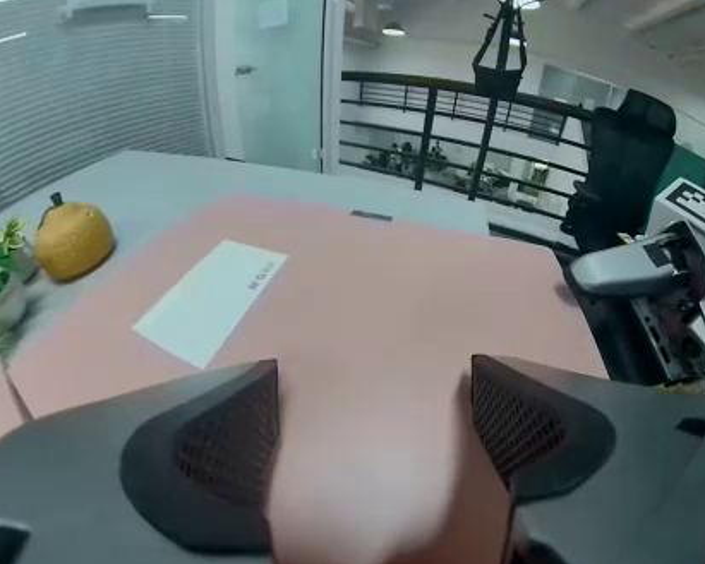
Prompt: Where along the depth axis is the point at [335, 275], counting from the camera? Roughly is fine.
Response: 13cm

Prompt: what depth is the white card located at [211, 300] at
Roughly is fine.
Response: 12cm

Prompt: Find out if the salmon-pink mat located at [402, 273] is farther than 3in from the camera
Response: Yes

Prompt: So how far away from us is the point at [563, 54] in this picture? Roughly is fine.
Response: 226cm

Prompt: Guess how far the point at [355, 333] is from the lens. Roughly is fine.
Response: 12cm

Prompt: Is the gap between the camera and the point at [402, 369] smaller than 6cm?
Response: No

